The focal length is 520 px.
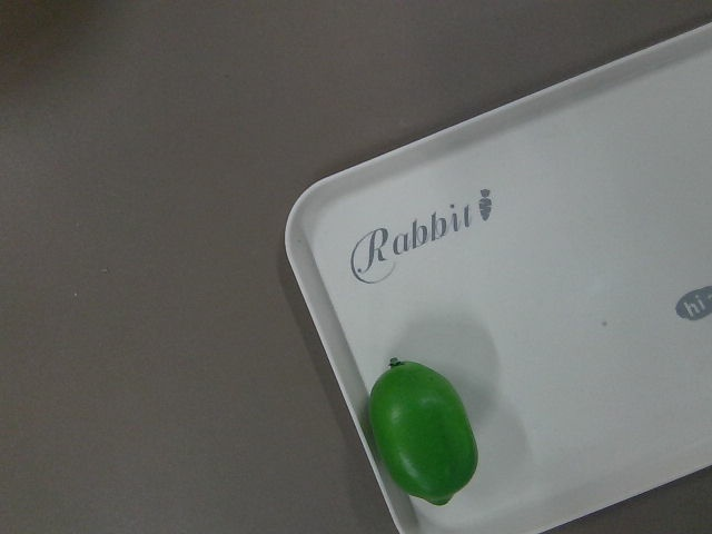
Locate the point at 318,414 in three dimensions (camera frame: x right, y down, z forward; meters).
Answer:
(-0.021, 0.082, 0.293)

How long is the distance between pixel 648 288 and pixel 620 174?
0.216 ft

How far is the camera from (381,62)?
0.291 m

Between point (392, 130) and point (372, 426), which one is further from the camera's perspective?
point (392, 130)

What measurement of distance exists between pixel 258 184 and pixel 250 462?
0.518 ft

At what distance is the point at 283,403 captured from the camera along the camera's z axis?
29.4 cm

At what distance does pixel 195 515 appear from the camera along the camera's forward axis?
29.5 centimetres

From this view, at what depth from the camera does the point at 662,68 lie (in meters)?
0.288

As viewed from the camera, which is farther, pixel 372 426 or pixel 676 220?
pixel 676 220

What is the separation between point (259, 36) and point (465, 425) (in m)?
0.237

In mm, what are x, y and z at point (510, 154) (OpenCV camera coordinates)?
(86, -65, 289)

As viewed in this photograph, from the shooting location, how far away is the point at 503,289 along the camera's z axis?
0.951 ft

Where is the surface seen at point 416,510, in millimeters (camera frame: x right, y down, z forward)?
(34, 135, 292)

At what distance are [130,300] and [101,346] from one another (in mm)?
31

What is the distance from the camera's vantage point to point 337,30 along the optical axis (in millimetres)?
292

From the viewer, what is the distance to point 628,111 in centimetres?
28.8

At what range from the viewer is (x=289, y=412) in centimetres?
29.4

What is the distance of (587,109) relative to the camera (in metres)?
0.289

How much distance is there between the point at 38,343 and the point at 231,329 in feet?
0.366

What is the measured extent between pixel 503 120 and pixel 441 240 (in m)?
0.074
